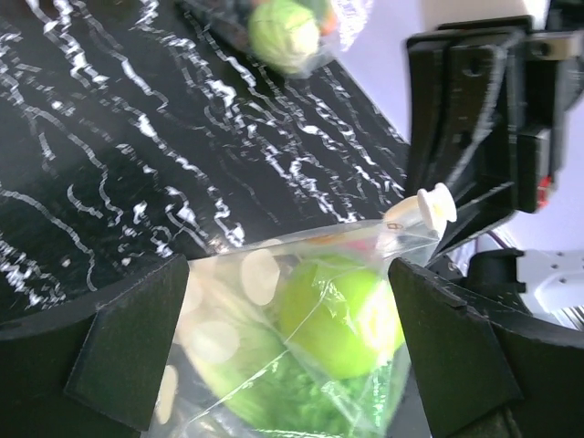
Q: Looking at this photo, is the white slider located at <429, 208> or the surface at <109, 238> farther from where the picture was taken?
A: surface at <109, 238>
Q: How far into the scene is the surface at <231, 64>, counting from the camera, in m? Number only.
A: 0.50
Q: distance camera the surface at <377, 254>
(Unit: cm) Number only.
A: 20
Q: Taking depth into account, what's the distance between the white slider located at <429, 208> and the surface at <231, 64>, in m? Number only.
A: 0.42
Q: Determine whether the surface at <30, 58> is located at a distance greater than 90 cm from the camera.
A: No
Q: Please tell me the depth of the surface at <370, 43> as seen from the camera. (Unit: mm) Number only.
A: 659
